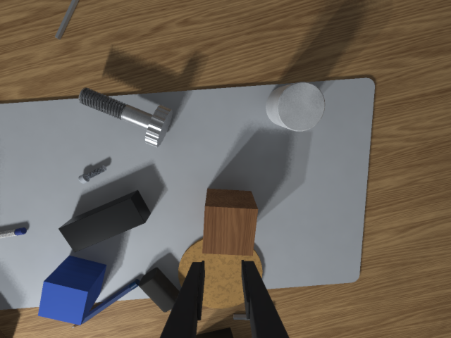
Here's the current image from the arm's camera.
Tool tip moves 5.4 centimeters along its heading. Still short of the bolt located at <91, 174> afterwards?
Yes.

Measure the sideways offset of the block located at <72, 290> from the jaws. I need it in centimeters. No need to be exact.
Left 15 centimeters.

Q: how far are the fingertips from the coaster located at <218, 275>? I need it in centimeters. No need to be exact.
15 centimeters.

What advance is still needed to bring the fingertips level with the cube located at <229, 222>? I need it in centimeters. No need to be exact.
7 centimeters.

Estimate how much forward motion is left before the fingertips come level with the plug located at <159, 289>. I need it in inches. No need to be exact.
4 inches.

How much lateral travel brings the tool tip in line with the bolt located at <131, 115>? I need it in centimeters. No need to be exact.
Left 8 centimeters.

